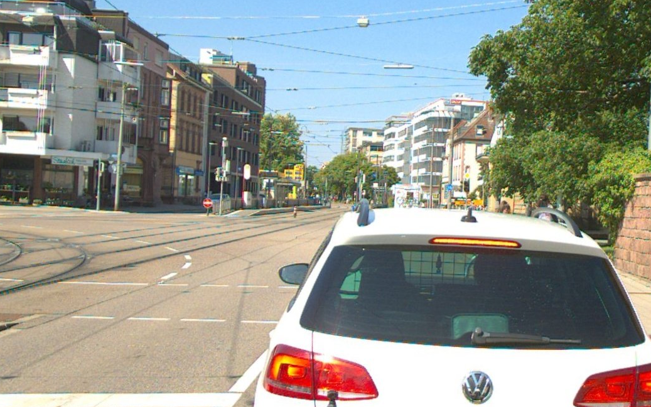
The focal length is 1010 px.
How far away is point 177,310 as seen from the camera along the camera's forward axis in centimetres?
1328

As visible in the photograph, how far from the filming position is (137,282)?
17556 millimetres

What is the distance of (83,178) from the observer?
2951 inches

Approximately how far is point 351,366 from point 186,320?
8816 mm

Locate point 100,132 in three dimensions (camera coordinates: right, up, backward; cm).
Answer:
(-1691, 515, -7887)

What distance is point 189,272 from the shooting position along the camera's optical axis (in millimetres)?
20000

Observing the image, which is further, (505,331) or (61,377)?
(61,377)

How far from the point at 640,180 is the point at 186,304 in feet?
35.2

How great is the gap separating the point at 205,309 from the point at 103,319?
1.46 metres

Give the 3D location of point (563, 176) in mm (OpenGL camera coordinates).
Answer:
(9185, 1014, -38519)

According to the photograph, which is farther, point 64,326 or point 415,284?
point 64,326

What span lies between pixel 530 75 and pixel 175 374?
22.2 meters

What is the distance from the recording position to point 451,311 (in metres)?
3.66

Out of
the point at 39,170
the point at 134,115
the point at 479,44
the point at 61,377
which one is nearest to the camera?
the point at 61,377

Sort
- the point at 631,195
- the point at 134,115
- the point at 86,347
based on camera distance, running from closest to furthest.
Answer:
the point at 86,347 < the point at 631,195 < the point at 134,115

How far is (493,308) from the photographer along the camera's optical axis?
3795 mm

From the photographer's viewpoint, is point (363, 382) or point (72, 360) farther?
point (72, 360)

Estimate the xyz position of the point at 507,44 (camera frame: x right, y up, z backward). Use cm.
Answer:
(467, 391, -2574)

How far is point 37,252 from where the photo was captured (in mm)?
24697

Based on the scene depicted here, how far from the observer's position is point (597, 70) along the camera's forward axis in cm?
2596

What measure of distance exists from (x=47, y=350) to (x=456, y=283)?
7.05 m

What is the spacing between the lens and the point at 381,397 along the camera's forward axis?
3.57 meters

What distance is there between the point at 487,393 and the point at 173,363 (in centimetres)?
589
